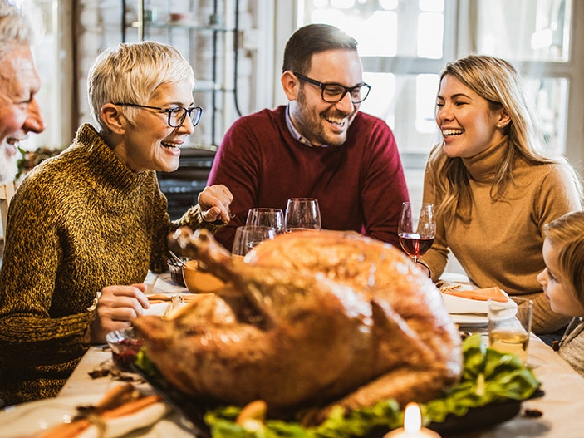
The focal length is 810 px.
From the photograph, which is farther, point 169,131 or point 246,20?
point 246,20

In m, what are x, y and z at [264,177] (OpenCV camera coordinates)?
(-0.10, -0.15, 2.89)

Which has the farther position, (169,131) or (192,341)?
(169,131)

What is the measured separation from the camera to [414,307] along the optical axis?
1191mm

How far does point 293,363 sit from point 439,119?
5.69ft

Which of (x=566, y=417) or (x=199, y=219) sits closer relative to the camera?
(x=566, y=417)

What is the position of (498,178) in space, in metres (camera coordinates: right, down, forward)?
(0.68, -0.13, 2.60)

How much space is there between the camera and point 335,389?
3.70 ft

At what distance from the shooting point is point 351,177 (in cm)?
289

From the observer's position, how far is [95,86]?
2.19 meters

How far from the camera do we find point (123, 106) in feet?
7.02

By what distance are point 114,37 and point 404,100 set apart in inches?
69.7

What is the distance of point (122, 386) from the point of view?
1.24 metres

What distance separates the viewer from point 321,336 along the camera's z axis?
107 centimetres

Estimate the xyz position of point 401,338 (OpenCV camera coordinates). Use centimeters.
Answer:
(16, 17, 114)

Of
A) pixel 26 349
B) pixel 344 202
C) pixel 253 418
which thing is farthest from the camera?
pixel 344 202

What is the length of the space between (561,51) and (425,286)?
4225 mm

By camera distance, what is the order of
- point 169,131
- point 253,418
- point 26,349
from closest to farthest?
point 253,418 → point 26,349 → point 169,131

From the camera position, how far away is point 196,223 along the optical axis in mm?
2355

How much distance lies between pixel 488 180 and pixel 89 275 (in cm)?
134

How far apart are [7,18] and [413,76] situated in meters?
3.79

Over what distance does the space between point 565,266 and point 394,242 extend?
1.17 metres

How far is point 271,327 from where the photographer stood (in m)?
1.09
